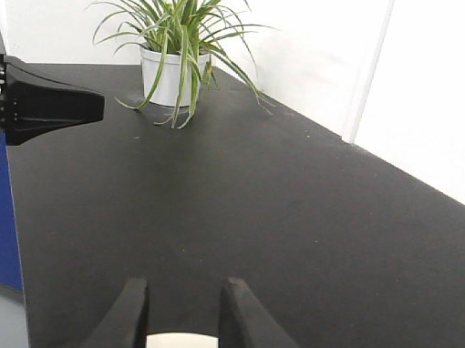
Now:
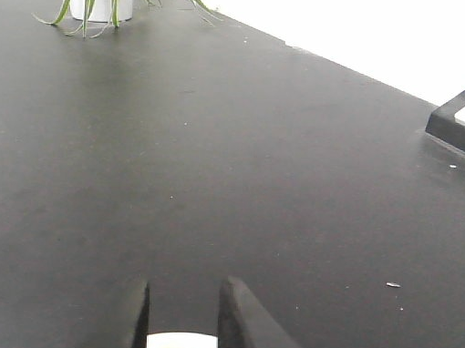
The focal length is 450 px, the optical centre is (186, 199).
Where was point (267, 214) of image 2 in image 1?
[427, 341]
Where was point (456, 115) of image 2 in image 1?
out of view
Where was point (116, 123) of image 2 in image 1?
[262, 239]
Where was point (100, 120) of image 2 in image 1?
[249, 236]
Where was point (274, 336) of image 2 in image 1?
on the gripper
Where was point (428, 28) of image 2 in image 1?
out of view
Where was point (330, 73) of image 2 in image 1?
[398, 180]
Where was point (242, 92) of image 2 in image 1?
[340, 203]
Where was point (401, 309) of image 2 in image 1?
out of view
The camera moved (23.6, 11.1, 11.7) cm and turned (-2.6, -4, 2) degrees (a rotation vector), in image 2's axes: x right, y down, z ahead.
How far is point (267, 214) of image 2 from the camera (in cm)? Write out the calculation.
Match in image 1: (427, 341)
Lens distortion: small
Corrected for the turn = (427, 341) rotated by (2.6, 4, -2) degrees = (470, 315)
Disparity in x = 470 - 267 = 203 px
Pixels from centre = 470 - 186 = 284 px
Depth = (focal length * move right - pixels from centre * move ahead) / disparity = (450 * 23.6 - 284 * 11.7) / 203 = (10620 - 3322.8) / 203 = 7297.2 / 203 = 35.9 cm
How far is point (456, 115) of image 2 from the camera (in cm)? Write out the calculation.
Match in image 1: out of view, so can't triangulate
Depth by eye ≈ 49.5 cm
